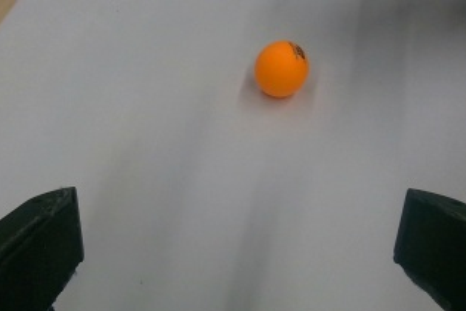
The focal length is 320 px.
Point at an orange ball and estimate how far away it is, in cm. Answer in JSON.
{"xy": [280, 70], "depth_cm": 22.7}
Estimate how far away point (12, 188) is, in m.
0.258
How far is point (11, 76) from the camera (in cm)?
31.5
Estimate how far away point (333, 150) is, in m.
0.233
